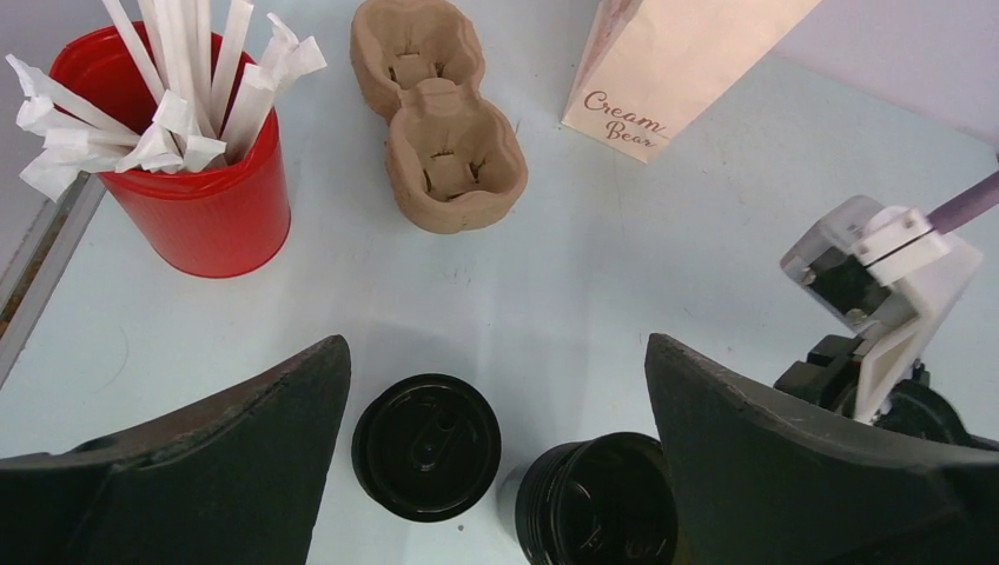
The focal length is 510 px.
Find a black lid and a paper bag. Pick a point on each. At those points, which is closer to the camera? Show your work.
Black lid: at (428, 441), depth ≈ 33.2 cm
Paper bag: at (670, 47), depth ≈ 43.9 cm
Comparison: 33.2 < 43.9
Answer: black lid
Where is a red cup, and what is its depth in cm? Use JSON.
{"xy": [210, 217], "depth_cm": 30.4}
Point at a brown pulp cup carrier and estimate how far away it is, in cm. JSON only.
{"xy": [456, 165], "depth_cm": 45.5}
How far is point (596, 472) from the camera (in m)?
0.33
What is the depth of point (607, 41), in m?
0.48
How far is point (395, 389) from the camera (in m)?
0.33
